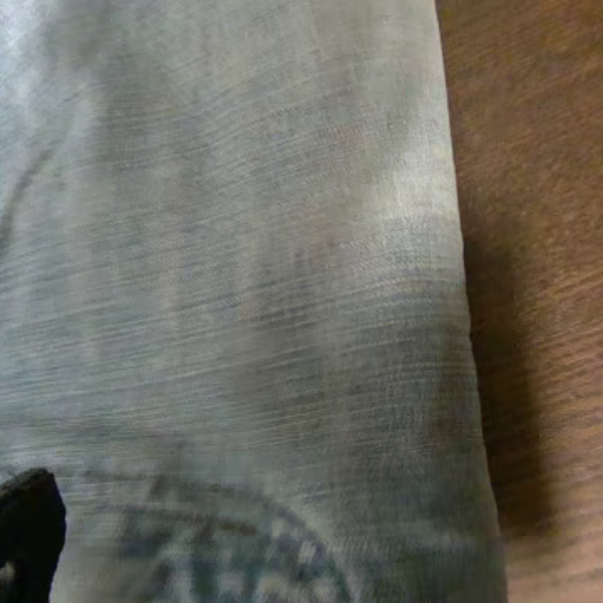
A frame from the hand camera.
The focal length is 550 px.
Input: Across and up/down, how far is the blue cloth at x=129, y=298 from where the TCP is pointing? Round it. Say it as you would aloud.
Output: two inches left, then one inch up
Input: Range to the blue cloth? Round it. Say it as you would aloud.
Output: five inches
